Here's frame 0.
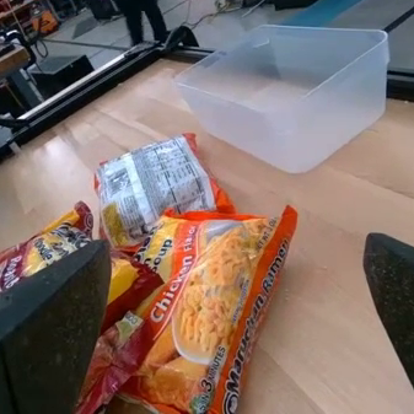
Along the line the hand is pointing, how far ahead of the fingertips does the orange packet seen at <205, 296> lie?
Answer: About 3.4 inches.
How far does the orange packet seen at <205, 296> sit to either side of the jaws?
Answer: Left 0.2 inches.
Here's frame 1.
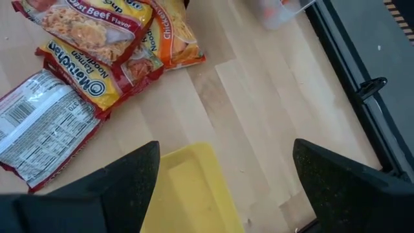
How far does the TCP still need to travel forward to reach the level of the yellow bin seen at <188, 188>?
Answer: About 6.4 inches.
